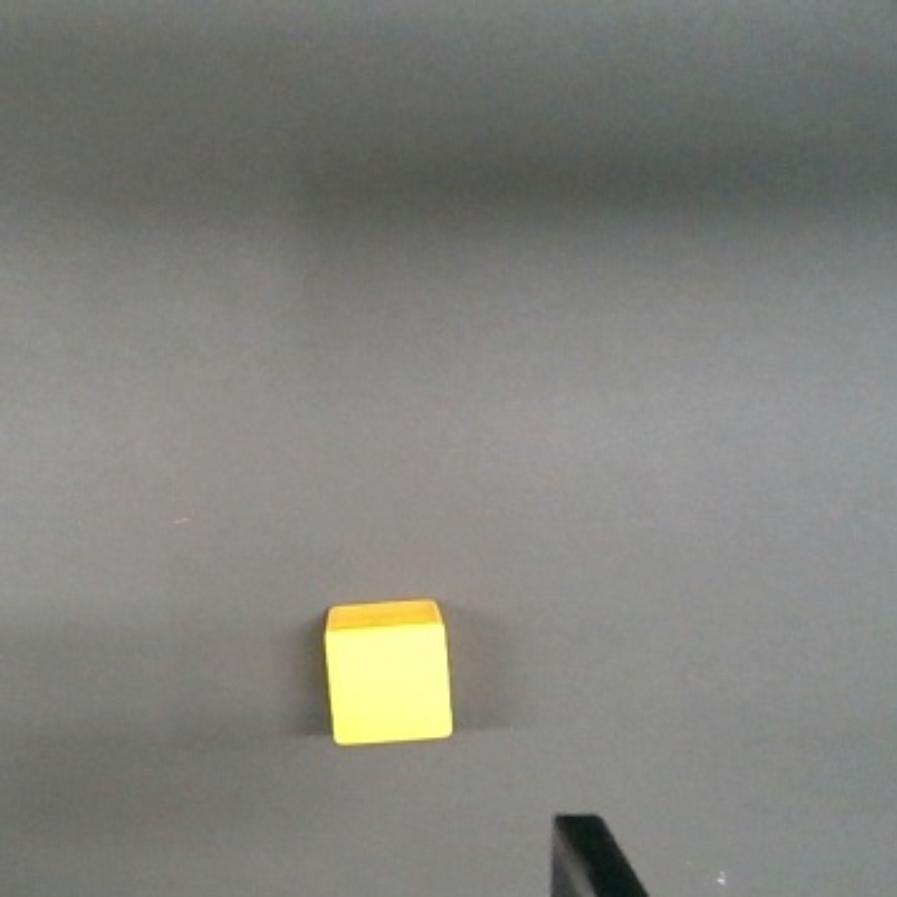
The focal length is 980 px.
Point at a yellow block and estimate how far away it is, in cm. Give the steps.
Location: (385, 645)
Opposite edges: (330, 676), (446, 667)
Size in the image = sqrt((446 - 330)^2 + (676 - 667)^2) = 116 px
Actual size ≈ 4.9 cm
Depth = focal length * actual size / size in the image = 980 * 4.9 / 116 = 41.4 cm
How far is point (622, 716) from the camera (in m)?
0.458
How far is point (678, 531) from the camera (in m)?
0.448
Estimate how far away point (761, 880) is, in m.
0.464
